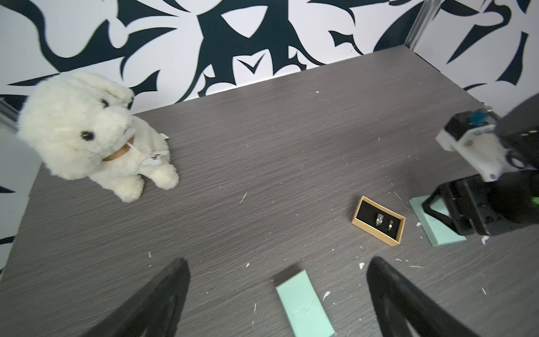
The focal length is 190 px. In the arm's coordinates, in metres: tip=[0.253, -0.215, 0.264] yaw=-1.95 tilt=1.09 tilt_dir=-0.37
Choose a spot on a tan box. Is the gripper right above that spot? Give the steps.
Tan box: at (375, 231)
Where the gripper would land: (277, 293)
Offset right in the picture ≈ 0.171 m
Offset up in the picture ≈ 0.084 m
Picture right, in the arm's axes = (cos(yaw), sin(yaw)) = (cos(-1.95), sin(-1.95)) = (-0.370, -0.929)
Picture up, in the arm's axes = (-sin(yaw), cos(yaw)) = (0.929, -0.370)
Move = offset right · picture right + offset up · picture up = 0.171 · (-0.370, -0.929) + 0.084 · (0.929, -0.370) = (0.015, -0.190) m
New position = tip + move = (0.253, -0.215) + (0.015, -0.190) = (0.268, -0.405) m
Length of the move = √(0.015² + (-0.190)²) = 0.191 m
Lined up (within 0.02 m)? 0.191 ≥ 0.02, so no
